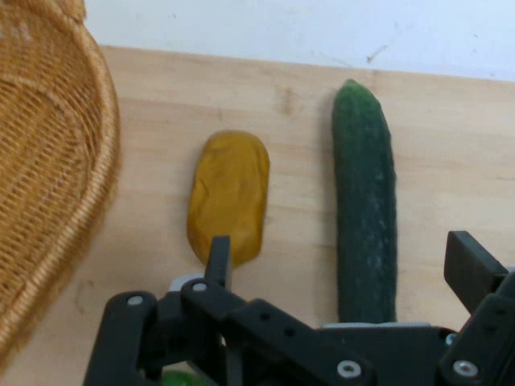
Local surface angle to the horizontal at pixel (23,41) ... 49 deg
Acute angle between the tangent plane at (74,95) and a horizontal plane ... 21 deg
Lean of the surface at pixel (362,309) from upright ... 81 deg
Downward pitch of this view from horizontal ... 72 deg
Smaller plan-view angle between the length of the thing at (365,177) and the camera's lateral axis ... 89 deg
